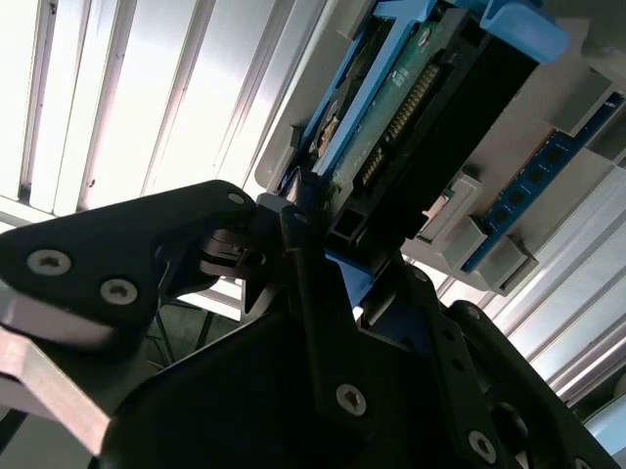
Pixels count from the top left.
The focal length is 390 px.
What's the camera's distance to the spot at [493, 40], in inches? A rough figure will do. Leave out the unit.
3
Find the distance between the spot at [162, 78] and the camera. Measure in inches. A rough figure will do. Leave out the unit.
9
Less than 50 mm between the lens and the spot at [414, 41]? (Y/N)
N
